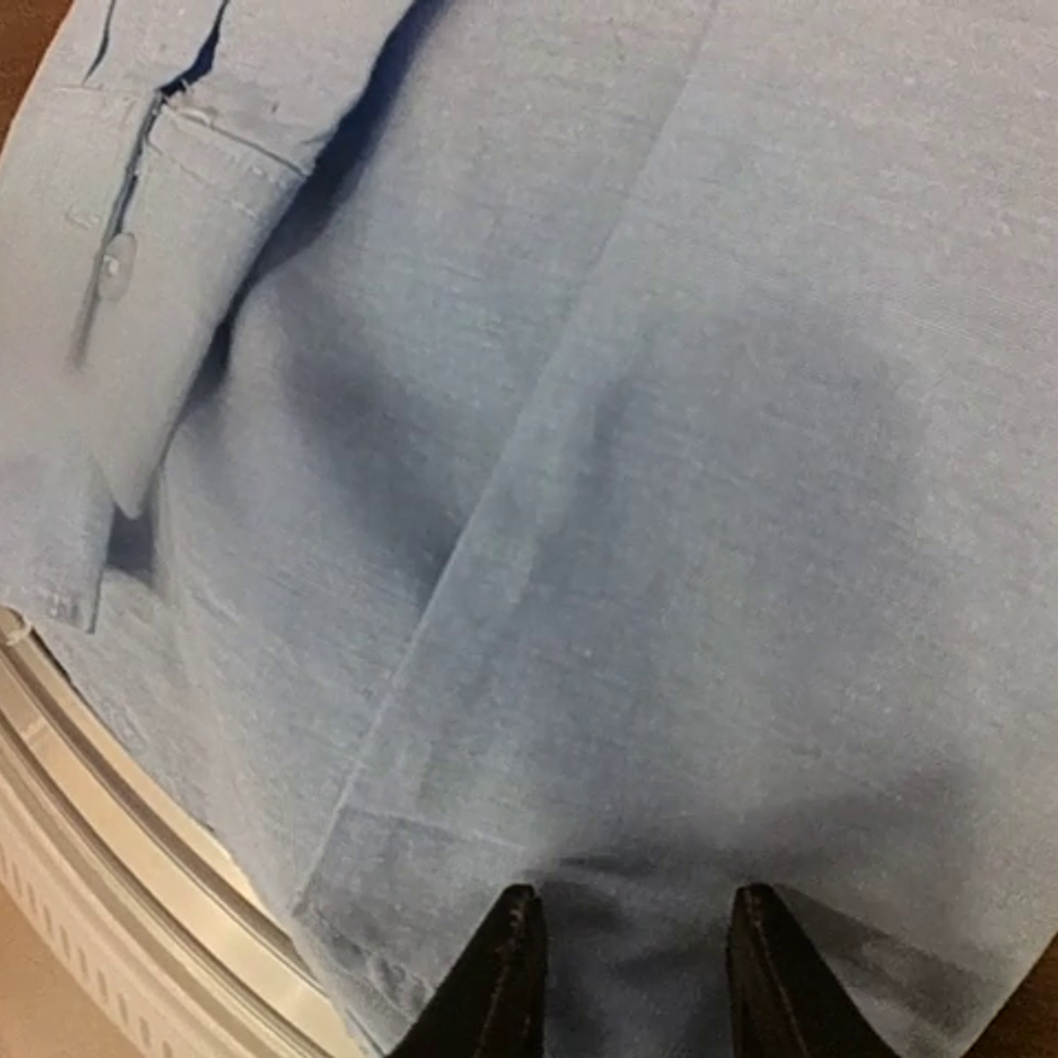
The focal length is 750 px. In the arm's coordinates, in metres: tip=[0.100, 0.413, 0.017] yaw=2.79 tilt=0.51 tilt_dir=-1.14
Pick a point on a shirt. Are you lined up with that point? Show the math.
Shirt: at (638, 457)
Going straight down, the gripper lands at: (638, 924)
Offset right in the image: about 0.002 m
Offset up in the image: about 0.062 m
Image right, in the arm's axes = (cos(yaw), sin(yaw)) = (cos(2.79), sin(2.79)) = (-0.939, 0.344)
Image up, in the arm's axes = (-sin(yaw), cos(yaw)) = (-0.344, -0.939)
Move = offset right * image right + offset up * image up = 0.002 * (-0.939, 0.344) + 0.062 * (-0.344, -0.939) = (-0.023, -0.058) m
New position = tip + move = (0.100, 0.413) + (-0.023, -0.058) = (0.077, 0.355) m
Distance to move = sqrt((-0.023)^2 + (-0.058)^2) = 0.062 m
Lined up (within 0.02 m)? 0.062 >= 0.02, so no
